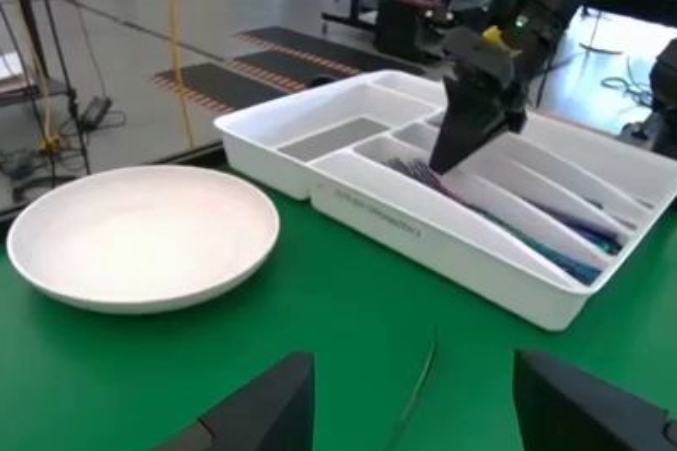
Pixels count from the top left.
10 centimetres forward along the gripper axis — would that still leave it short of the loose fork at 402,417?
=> Yes.
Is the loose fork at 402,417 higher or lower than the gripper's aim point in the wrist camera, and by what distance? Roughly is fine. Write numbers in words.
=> Down thirteen centimetres.
